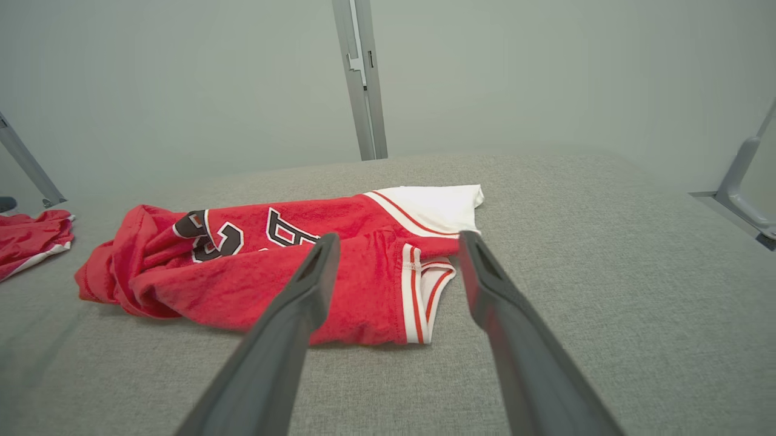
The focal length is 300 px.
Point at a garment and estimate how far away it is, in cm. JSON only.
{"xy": [254, 267], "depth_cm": 23.6}
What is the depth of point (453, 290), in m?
0.251
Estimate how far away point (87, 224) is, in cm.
41.7
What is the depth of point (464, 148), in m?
0.800
